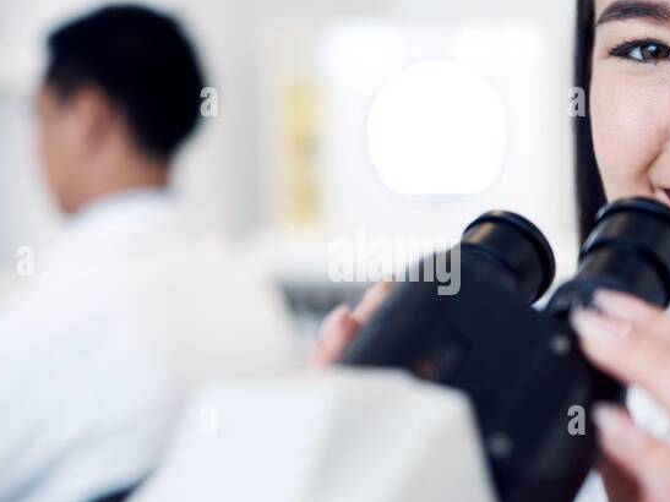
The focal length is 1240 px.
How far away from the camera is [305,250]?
7.49 feet

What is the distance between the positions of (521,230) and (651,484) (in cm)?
13

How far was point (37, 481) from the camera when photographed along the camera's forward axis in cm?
111

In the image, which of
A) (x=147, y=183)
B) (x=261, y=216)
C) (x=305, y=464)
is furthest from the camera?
(x=261, y=216)

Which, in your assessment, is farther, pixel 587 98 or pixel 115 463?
pixel 115 463

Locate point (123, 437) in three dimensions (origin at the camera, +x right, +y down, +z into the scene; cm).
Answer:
(-19, 16, 108)

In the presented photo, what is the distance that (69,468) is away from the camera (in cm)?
110

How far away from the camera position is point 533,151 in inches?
79.6

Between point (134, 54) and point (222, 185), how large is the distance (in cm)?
107

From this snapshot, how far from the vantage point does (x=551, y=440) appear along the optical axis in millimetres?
342

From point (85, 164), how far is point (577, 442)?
1.02 metres

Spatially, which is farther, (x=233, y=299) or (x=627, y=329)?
(x=233, y=299)

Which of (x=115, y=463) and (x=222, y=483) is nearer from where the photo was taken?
(x=222, y=483)

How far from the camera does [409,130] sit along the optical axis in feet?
3.64

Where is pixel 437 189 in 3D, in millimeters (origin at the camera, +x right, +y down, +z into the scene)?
(107, -63, 1278)

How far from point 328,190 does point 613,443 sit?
6.39 ft

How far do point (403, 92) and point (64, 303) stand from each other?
349mm

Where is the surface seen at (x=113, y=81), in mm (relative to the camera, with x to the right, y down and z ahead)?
(-228, -174, 1300)

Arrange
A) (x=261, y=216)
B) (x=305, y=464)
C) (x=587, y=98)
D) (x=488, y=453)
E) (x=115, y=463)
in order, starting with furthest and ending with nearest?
1. (x=261, y=216)
2. (x=115, y=463)
3. (x=587, y=98)
4. (x=488, y=453)
5. (x=305, y=464)

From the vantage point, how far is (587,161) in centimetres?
74

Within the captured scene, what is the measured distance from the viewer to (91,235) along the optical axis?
1226 mm

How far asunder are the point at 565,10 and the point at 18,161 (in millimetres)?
1538

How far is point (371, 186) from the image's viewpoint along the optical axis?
2.23m
